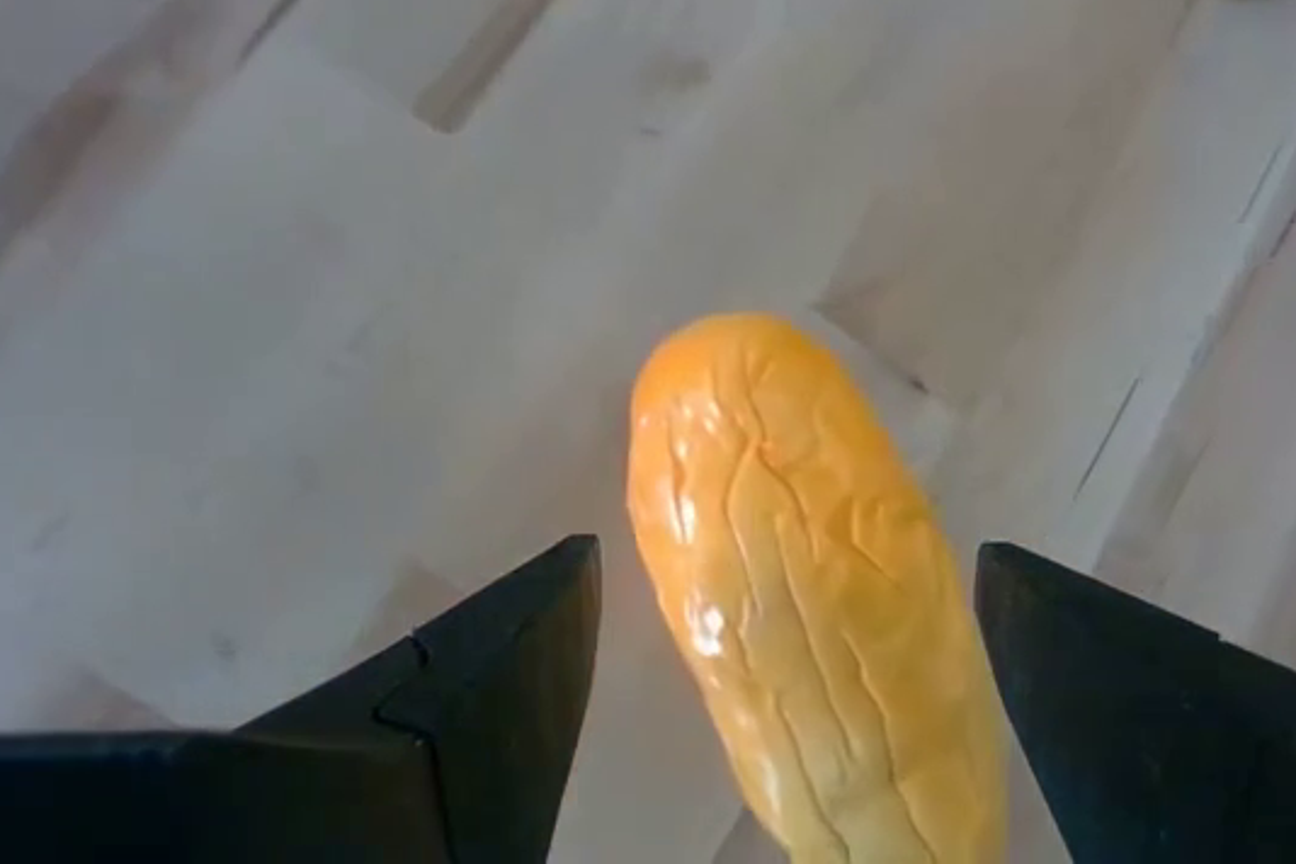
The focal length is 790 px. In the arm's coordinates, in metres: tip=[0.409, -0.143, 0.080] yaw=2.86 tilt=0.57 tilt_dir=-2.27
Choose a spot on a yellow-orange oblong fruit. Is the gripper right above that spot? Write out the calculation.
Yellow-orange oblong fruit: pixel (792, 544)
Going straight down, the gripper lands at: (768, 571)
Offset right in the image ~ 0.004 m
Offset up in the image ~ 0.004 m
Image right, in the arm's axes = (cos(yaw), sin(yaw)) = (cos(2.86), sin(2.86)) = (-0.961, 0.278)
Image up, in the arm's axes = (-sin(yaw), cos(yaw)) = (-0.278, -0.961)
Move = offset right * image right + offset up * image up = 0.004 * (-0.961, 0.278) + 0.004 * (-0.278, -0.961) = (-0.005, -0.003) m
Target = tip + move = (0.409, -0.143) + (-0.005, -0.003) = (0.404, -0.146) m
Length of the move = sqrt((-0.005)**2 + (-0.003)**2) = 0.006 m
Lined up (within 0.02 m)? 0.006 < 0.02, so yes
